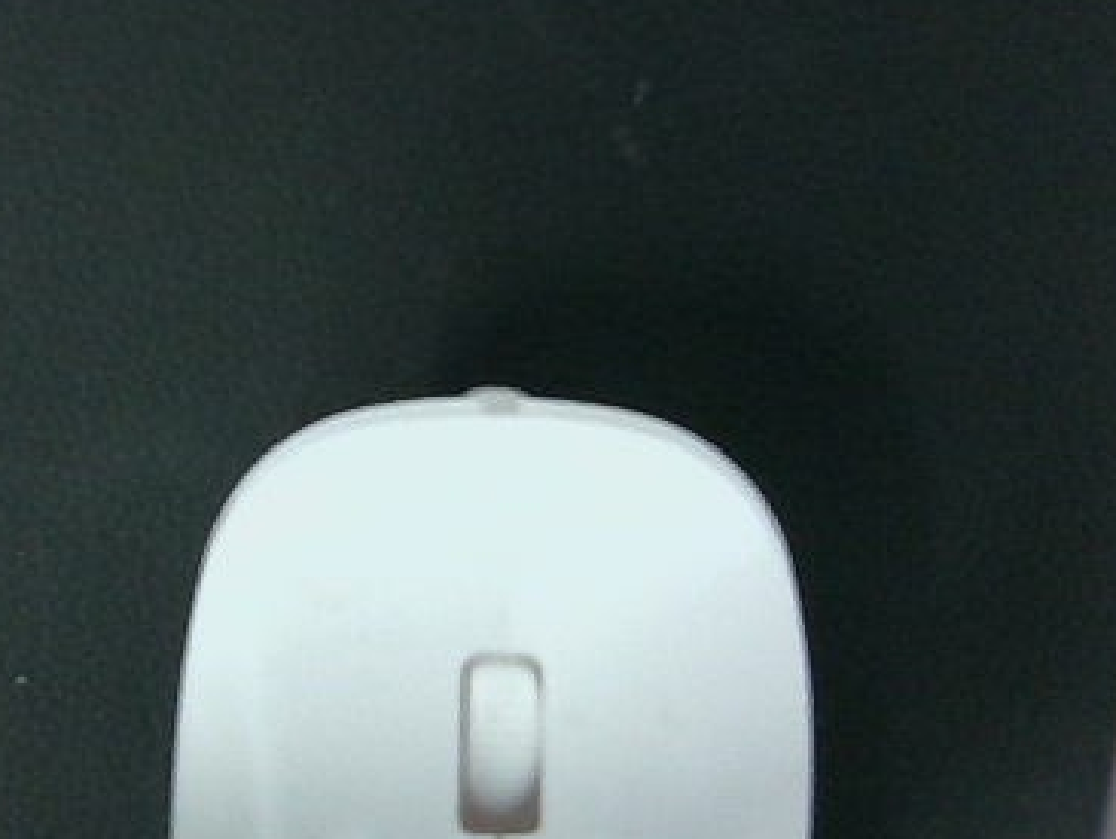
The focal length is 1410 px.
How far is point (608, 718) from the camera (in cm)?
12.7
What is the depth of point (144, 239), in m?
0.156
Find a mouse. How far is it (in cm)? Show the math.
Location: (489, 822)
Opposite edges: (175, 772), (810, 828)
Span in the image = sqrt((810 - 175)^2 + (828 - 772)^2) = 637 px
Physical span: about 5.8 cm
Depth = focal length * physical span / span in the image = 1410 * 5.8 / 637 = 12.8 cm
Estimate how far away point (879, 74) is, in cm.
15.2
